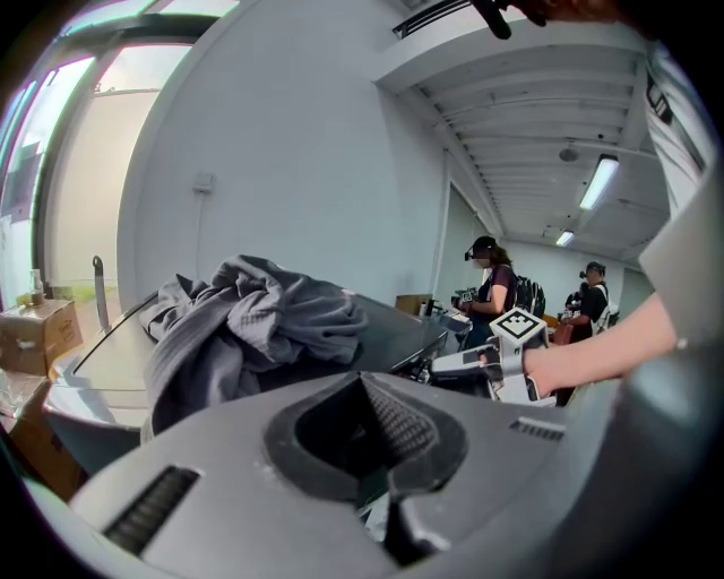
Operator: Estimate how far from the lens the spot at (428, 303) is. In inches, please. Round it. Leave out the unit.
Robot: 64
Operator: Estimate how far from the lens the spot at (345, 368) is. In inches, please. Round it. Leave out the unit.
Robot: 7
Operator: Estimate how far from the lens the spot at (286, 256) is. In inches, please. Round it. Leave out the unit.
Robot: 31
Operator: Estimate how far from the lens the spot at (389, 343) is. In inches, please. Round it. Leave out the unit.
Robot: 10
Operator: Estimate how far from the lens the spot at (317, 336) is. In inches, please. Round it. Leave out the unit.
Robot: 7
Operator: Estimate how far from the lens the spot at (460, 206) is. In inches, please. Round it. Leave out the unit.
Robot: 89
